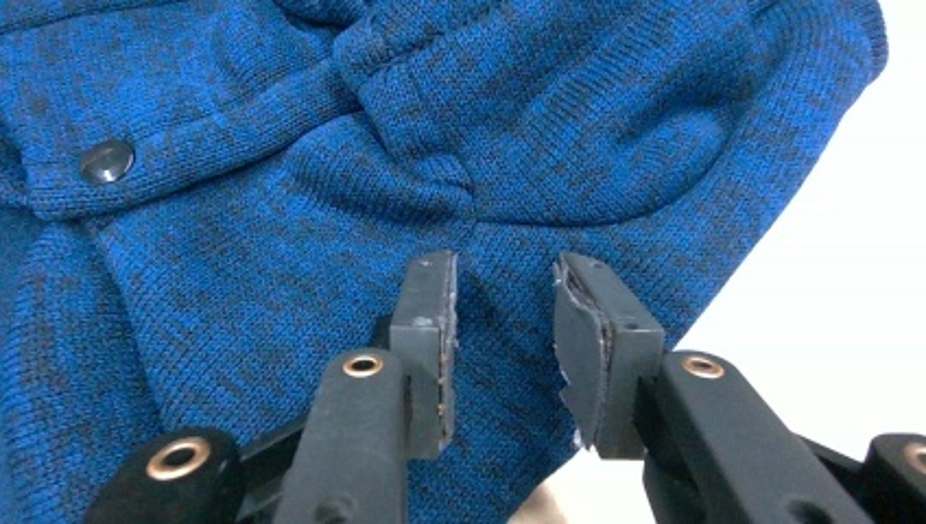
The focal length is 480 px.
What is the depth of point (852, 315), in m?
0.123
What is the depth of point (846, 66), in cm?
9.8
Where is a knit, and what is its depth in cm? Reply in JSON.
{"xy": [328, 219], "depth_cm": 10.0}
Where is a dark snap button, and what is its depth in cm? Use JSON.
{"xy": [105, 160], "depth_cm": 9.8}
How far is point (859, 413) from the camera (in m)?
0.103
